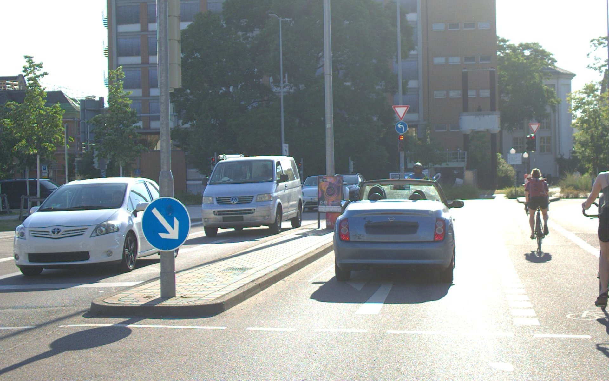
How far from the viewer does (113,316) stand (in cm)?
1153

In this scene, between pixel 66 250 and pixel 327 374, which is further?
pixel 66 250

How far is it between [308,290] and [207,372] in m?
5.71

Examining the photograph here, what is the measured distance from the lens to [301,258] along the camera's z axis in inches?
690

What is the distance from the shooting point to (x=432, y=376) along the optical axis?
830 cm

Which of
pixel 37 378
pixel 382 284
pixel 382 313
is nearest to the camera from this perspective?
pixel 37 378

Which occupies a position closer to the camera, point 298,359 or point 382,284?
point 298,359

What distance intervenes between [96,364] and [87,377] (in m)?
0.45

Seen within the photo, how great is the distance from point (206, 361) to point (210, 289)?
4.12m

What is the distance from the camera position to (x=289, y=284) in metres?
14.6

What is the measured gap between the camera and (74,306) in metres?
12.7

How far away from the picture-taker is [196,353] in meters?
9.21

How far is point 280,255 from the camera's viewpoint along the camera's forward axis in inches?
717

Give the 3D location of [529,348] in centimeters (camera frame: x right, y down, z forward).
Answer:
(199, 141, 952)

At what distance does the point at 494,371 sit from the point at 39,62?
3250 cm

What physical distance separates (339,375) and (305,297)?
17.0ft

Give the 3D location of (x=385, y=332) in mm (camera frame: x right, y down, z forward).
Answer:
(797, 1396, 10486)

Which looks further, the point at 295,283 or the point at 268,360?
the point at 295,283

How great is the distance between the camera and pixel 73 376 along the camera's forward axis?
27.1 feet

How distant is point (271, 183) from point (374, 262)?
12800 millimetres

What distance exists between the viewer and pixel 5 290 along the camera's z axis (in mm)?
15052

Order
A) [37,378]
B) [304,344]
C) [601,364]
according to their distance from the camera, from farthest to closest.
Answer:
[304,344], [601,364], [37,378]

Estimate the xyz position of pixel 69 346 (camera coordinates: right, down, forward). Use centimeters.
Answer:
(-209, 142, 973)
